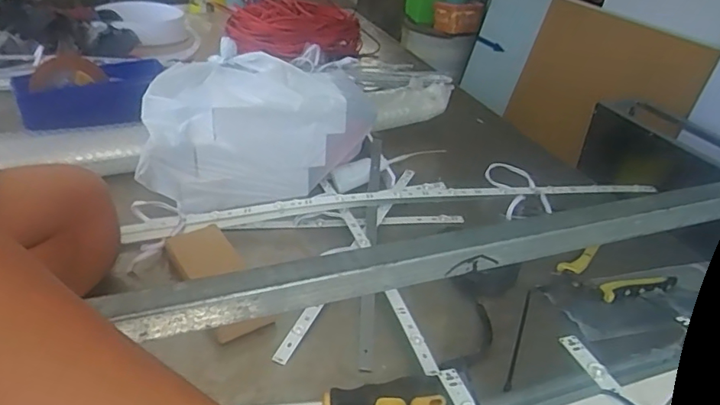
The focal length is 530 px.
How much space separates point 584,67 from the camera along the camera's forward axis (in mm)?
1905

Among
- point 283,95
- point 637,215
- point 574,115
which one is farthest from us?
point 574,115

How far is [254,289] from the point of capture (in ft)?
0.91

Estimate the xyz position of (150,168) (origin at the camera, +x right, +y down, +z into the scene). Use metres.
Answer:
(-0.254, -0.041, 0.651)

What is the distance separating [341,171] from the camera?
2.404 feet

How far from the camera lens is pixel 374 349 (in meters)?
0.50

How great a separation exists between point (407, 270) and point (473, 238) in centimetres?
4.6

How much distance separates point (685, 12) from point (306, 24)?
106.7 centimetres

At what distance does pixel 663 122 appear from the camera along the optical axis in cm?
135.5

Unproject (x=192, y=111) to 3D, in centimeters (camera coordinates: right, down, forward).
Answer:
(-20.1, -11.0, 64.2)

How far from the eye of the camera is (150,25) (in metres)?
1.22

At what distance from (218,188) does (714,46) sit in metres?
1.40

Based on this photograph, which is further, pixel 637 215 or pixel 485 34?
pixel 485 34

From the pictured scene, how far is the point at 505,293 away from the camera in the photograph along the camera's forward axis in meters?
0.58

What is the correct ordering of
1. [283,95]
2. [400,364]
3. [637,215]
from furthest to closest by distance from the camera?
[283,95] > [400,364] > [637,215]

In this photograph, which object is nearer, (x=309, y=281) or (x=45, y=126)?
(x=309, y=281)

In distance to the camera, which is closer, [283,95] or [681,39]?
[283,95]

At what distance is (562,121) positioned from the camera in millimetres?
2077

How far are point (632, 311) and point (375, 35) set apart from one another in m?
0.96

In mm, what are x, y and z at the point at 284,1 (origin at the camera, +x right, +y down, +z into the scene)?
(-162, -433, 1150)

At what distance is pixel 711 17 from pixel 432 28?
1243 mm

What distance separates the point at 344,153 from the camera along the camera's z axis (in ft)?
2.42

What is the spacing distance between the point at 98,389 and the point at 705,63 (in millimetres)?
1699
